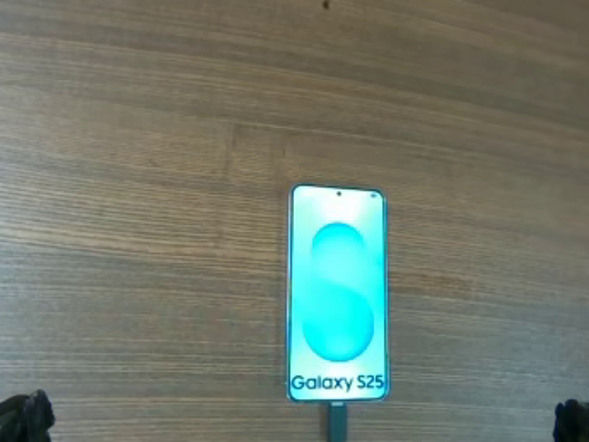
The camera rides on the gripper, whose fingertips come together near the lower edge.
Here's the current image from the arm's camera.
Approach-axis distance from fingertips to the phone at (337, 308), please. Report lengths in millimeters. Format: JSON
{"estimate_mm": 245}
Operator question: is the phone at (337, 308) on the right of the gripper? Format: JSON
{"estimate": true}
